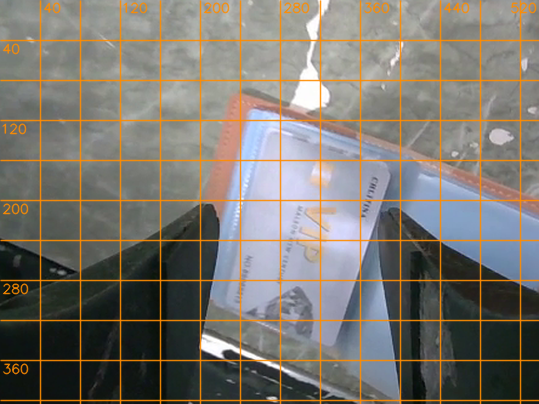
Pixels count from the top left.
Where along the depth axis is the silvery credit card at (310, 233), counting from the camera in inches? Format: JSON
{"estimate_in": 8.0}
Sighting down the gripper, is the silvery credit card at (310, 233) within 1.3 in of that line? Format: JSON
{"estimate": false}
